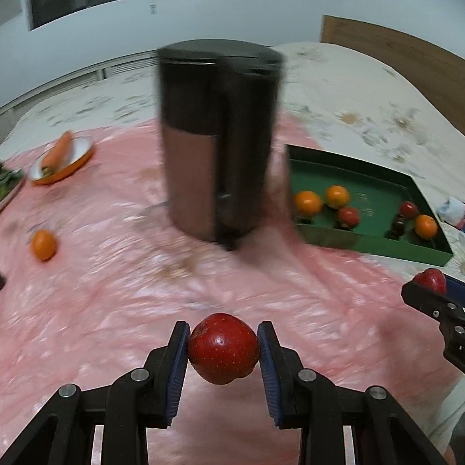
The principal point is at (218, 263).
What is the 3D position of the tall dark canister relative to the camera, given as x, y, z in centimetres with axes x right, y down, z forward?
(-0.1, -11.4, 19.5)
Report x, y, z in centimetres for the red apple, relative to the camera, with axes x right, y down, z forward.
(0.1, 3.4, 9.7)
